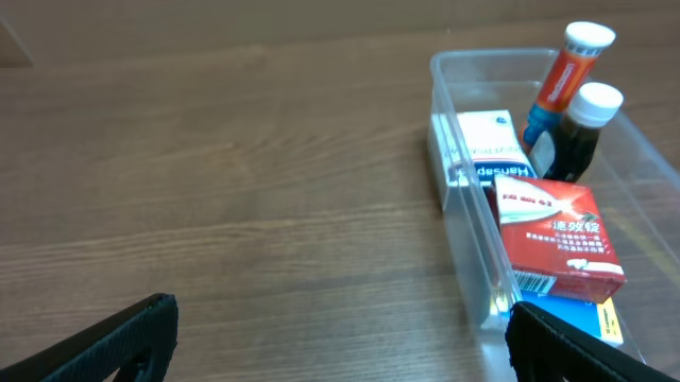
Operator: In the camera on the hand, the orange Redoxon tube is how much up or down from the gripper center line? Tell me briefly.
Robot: Just 6.4 centimeters up.
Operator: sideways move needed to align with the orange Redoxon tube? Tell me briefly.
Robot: Roughly 19.1 centimeters right for the orange Redoxon tube.
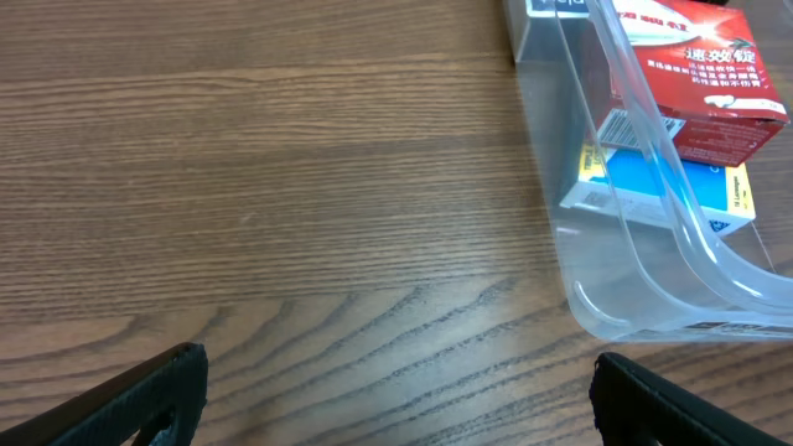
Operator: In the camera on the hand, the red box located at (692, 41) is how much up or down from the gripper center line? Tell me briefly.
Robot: Just 6.7 centimeters up.
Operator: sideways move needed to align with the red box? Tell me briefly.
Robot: Roughly 14.0 centimeters right for the red box.
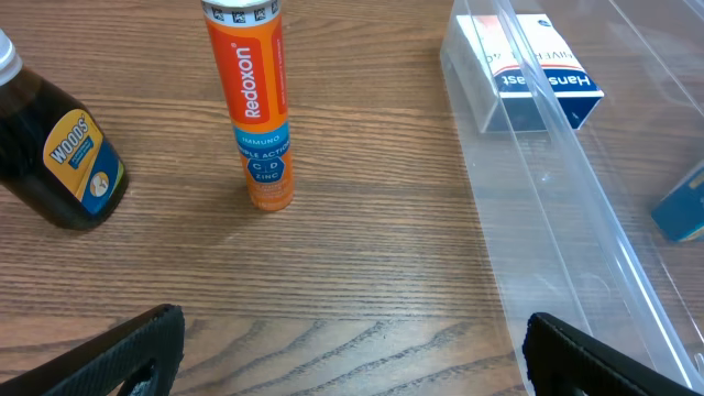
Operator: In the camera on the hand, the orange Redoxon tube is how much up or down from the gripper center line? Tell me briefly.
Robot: Just 7.3 centimeters up.
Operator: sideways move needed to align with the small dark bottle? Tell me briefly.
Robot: Roughly 13.9 centimeters left for the small dark bottle.
